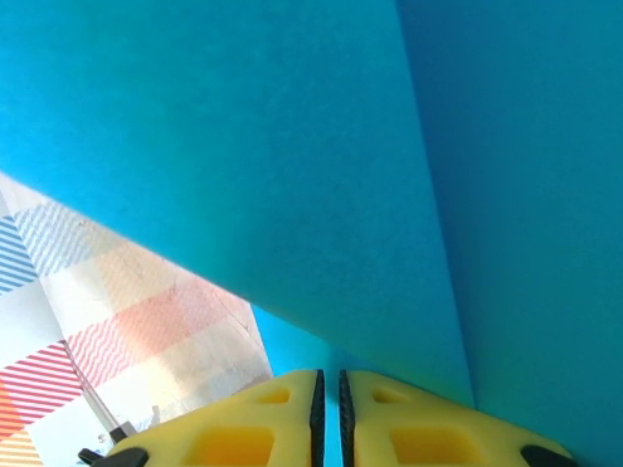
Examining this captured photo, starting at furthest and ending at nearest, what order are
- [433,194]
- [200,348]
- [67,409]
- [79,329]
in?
1. [67,409]
2. [79,329]
3. [200,348]
4. [433,194]

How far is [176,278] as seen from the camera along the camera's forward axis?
0.531ft

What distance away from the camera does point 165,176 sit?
0.061 metres

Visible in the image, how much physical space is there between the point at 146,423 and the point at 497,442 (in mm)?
324

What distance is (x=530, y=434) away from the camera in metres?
0.066

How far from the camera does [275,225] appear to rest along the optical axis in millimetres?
65

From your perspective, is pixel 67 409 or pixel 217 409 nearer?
pixel 217 409

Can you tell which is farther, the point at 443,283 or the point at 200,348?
the point at 200,348

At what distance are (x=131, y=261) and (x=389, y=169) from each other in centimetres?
16.2

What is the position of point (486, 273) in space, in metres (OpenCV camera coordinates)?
(0.022, 0.005, 0.061)

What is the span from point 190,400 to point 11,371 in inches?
20.52

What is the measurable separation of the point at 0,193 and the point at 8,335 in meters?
0.172

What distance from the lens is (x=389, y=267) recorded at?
6.7cm

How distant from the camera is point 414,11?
51 millimetres

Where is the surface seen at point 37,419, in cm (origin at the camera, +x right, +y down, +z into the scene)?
(-34.8, 23.6, 64.6)

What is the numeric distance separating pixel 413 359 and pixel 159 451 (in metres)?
0.037

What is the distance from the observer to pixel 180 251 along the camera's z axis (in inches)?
2.66

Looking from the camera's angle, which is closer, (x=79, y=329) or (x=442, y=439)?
(x=442, y=439)

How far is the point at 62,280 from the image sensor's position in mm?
399

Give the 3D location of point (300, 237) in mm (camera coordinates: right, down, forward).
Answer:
(-1, 0, 66)

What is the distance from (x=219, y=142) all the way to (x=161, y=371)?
20.2 centimetres

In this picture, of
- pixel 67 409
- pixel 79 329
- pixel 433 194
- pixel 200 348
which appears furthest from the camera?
pixel 67 409

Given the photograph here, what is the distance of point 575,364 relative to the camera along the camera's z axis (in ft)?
0.186
